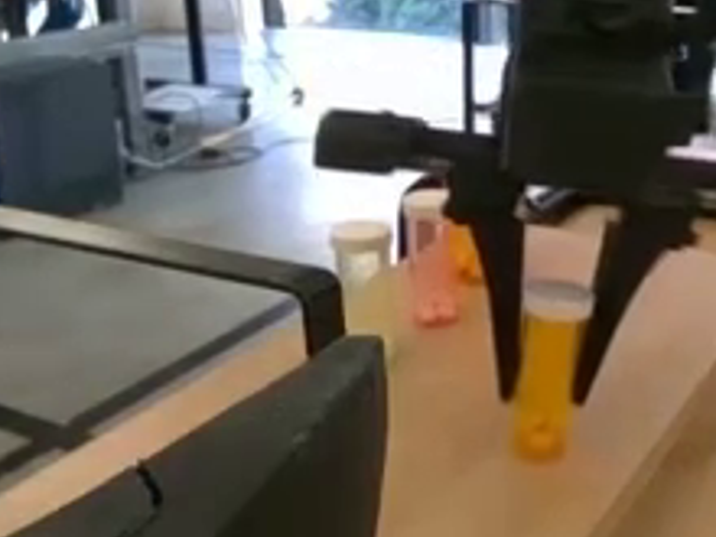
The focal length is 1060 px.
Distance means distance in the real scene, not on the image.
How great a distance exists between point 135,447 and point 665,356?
0.222 m

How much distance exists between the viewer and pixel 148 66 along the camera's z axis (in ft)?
14.012

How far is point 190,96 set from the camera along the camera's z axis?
3.890m

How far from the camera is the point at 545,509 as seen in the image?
359 mm

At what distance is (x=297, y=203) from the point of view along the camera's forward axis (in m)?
3.359

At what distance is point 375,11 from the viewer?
446.1 centimetres

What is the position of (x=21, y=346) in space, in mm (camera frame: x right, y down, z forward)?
(-788, 181, 2714)

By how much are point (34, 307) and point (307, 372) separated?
295.7 cm

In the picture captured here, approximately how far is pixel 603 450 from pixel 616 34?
0.154 meters

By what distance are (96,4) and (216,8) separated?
86.8 cm

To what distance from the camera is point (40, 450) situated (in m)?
2.222

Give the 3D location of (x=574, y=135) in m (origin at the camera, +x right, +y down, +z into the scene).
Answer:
(0.066, -0.040, 0.311)

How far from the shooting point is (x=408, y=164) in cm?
36.3

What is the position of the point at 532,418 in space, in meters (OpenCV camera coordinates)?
(0.065, 0.055, 0.385)

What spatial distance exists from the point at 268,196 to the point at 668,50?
10.163 ft

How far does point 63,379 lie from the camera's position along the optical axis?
2.517 meters

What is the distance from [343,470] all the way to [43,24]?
12.499 feet

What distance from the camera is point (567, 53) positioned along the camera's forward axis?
0.337 m
